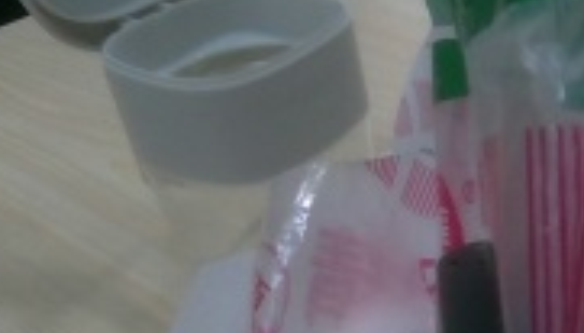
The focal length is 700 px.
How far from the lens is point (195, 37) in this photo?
0.918 ft

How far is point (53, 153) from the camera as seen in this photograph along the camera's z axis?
0.435 meters

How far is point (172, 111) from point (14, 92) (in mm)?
333

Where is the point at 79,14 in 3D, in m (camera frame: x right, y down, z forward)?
(-0.072, -0.052, 0.272)

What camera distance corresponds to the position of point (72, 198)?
0.389 metres

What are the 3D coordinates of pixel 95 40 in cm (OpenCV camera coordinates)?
(-6.8, -4.3, 27.3)

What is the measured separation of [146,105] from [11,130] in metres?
0.269

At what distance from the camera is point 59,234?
36.2 cm

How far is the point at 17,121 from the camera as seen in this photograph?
18.96 inches

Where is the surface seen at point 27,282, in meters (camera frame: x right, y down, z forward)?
(-0.115, 0.053, 0.334)

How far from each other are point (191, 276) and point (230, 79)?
4.78 inches

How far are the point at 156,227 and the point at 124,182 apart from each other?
0.053 meters

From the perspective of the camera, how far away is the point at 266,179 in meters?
0.236

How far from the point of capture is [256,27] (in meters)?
0.281

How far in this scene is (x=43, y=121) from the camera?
1.562 ft

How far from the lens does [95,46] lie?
10.83 inches
